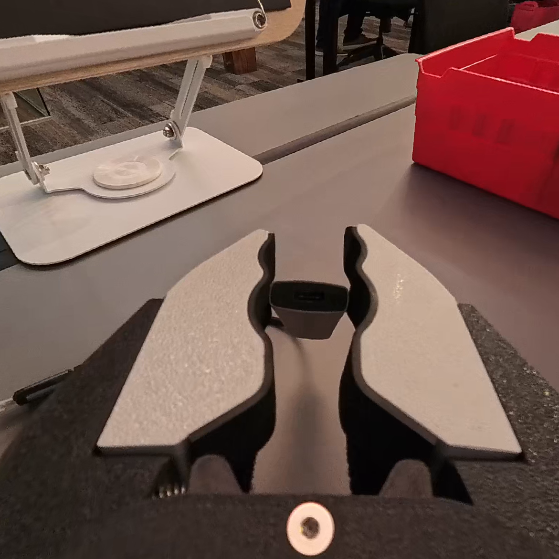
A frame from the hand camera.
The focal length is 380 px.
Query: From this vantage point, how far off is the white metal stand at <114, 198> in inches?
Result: 14.0 in
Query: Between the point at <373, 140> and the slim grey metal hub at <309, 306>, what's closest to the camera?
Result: The slim grey metal hub at <309, 306>
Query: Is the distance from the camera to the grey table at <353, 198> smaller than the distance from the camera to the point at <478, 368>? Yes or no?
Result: No
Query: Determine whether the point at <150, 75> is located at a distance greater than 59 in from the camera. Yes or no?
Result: Yes
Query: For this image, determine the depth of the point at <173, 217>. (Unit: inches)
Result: 13.5 in
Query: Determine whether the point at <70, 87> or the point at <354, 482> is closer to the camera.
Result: The point at <354, 482>
